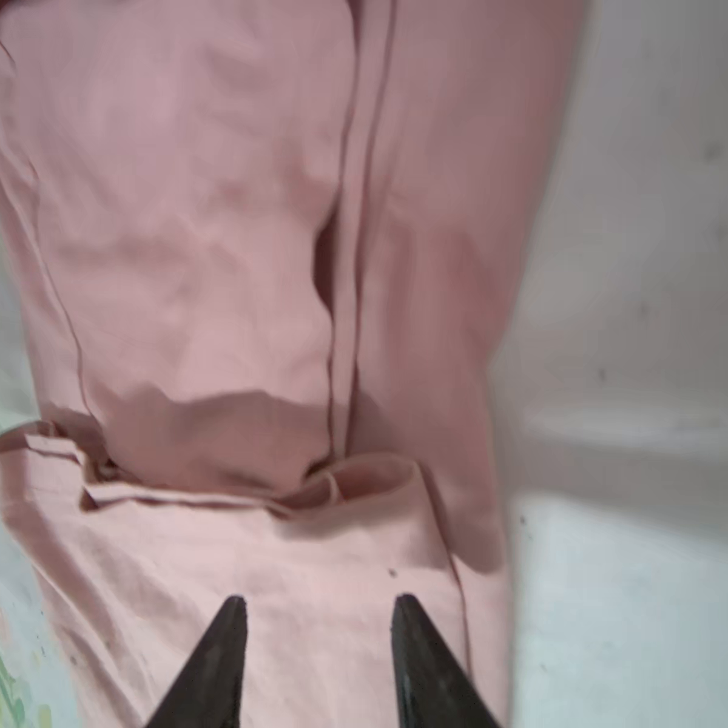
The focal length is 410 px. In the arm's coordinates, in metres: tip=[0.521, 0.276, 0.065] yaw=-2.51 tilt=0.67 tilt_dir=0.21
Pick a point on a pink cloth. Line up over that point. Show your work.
Pink cloth: pixel (264, 175)
Where the gripper would land: (373, 554)
Gap right in the picture ≈ -0.039 m
Gap up in the picture ≈ 0.099 m
Picture right, in the arm's axes = (cos(yaw), sin(yaw)) = (cos(-2.51), sin(-2.51)) = (-0.807, -0.590)
Picture up, in the arm's axes = (-sin(yaw), cos(yaw)) = (0.590, -0.807)
Move = gap right × picture right + gap up × picture up = -0.039 × (-0.807, -0.590) + 0.099 × (0.590, -0.807) = (0.090, -0.057) m
New position = tip + move = (0.521, 0.276) + (0.090, -0.057) = (0.611, 0.219) m
Distance to move = √(0.090² + (-0.057)²) = 0.107 m
Lined up before the move (within 0.02 m)? 0.107 ≥ 0.02, so no
